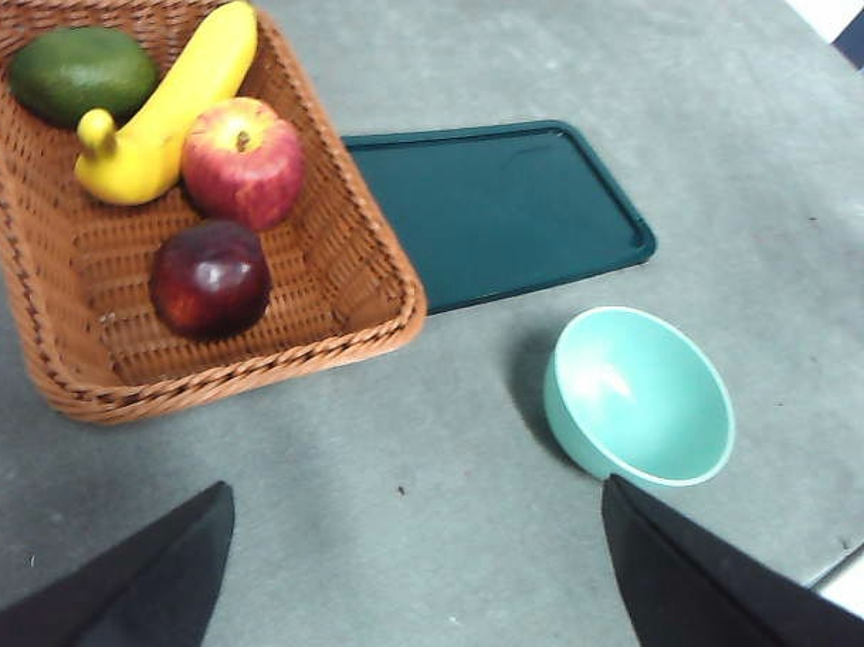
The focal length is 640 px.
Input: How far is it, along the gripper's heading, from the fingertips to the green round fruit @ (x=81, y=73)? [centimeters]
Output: 30.6 cm.
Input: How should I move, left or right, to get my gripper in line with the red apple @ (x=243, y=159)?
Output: Left.
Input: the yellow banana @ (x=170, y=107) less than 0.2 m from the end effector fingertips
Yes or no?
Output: No.
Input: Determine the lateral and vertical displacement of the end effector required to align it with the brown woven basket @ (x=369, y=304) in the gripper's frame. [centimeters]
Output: 3.1 cm left; 4.1 cm down.
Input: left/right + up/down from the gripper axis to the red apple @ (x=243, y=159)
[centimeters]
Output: 10.0 cm left; 4.0 cm up.
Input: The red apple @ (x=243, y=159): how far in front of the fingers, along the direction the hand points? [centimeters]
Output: 26.7 cm.
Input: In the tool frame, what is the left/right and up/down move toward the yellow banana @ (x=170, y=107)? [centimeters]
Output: 14.9 cm left; 6.7 cm up.
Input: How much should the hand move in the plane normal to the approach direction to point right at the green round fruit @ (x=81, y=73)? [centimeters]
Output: 20.0 cm left; 8.6 cm up.
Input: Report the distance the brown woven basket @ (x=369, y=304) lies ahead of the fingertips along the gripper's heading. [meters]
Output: 0.258 m.
